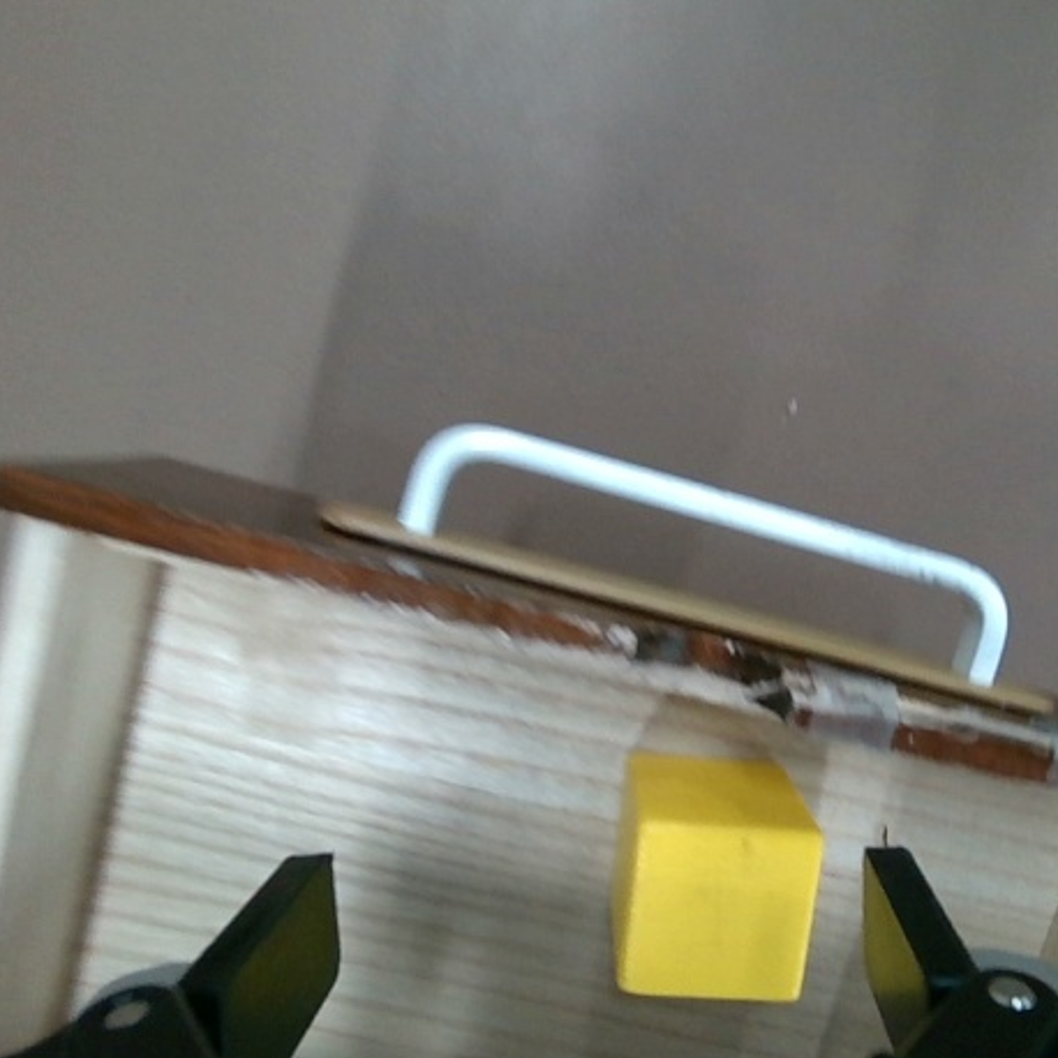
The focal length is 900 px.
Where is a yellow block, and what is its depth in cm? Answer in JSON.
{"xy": [719, 837], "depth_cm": 21.8}
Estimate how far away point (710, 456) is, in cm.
37.4
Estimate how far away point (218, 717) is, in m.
0.259
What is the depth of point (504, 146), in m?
0.344
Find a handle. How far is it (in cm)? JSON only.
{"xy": [467, 444], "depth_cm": 22.3}
